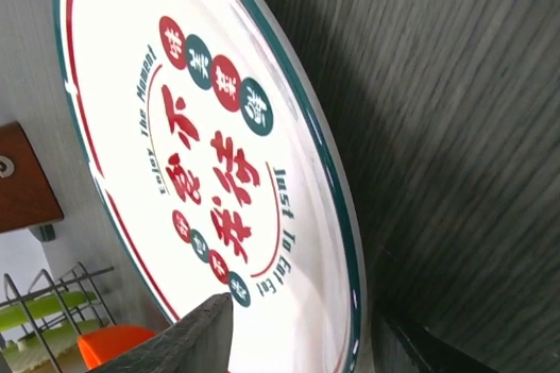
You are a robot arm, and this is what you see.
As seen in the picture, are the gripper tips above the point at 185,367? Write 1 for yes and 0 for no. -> 1.
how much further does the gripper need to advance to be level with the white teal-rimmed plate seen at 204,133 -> Something like 0.068 meters.
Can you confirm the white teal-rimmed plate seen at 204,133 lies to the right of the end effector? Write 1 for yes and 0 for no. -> 0
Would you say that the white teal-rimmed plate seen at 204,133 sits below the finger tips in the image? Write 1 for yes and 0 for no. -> 0.
